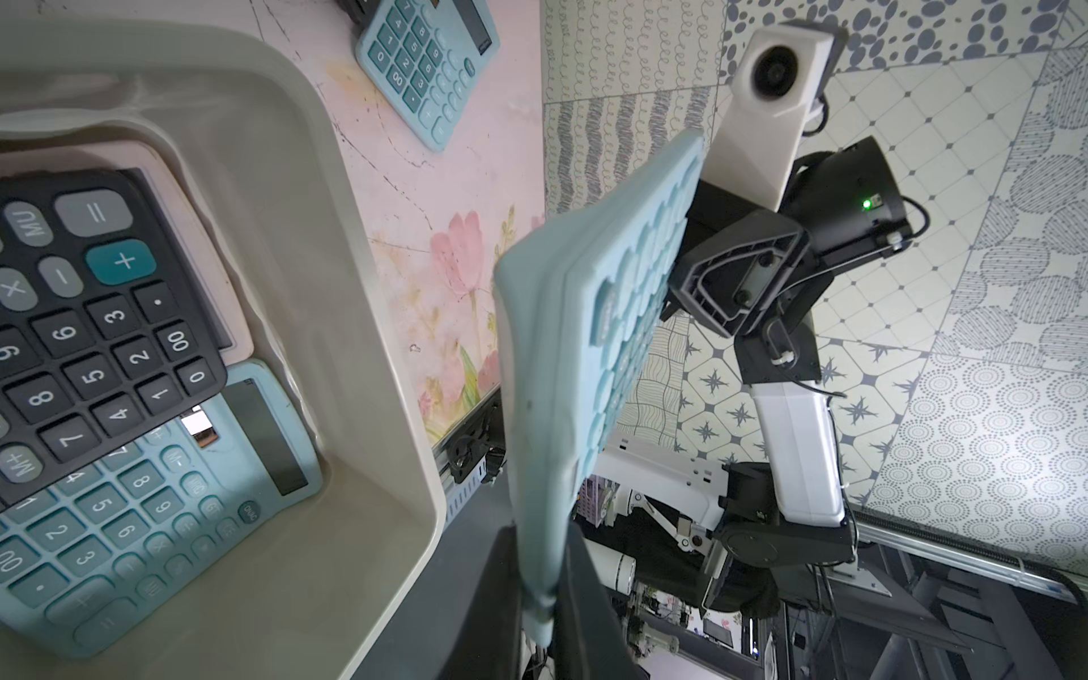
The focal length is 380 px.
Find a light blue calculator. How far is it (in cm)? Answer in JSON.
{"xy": [428, 43], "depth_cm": 36.8}
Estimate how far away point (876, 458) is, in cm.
66.8
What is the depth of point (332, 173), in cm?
16.9
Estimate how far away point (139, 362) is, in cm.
19.4
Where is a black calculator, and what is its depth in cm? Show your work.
Location: (111, 362)
Endpoints: (113, 170), (113, 449)
Size in pixels = 449 - 170 = 279 px
Physical size: about 12.7 cm
Depth = focal length * physical size / size in pixels = 380 * 12.7 / 279 = 17.3 cm
